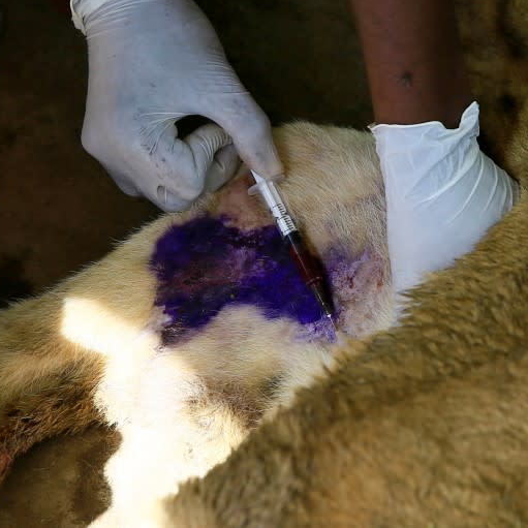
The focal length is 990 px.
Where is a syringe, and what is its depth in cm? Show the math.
Pixel: (296, 243)
Edges: (252, 171), (333, 325)
Apparent span = √((333 - 252)² + (325 - 171)²) = 174 px
Physical span ≈ 10.4 cm
Depth = focal length × physical span / apparent span = 990 × 10.4 / 174 = 59.2 cm
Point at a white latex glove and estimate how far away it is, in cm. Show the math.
Pixel: (437, 193)
Edges: (418, 282), (470, 104)
Apparent span = √((470 - 418)² + (282 - 104)²) = 185 px
Physical span ≈ 10.5 cm
Depth = focal length × physical span / apparent span = 990 × 10.5 / 185 = 56.2 cm
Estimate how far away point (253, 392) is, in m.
0.59
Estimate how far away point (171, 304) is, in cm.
60.7
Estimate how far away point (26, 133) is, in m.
0.72
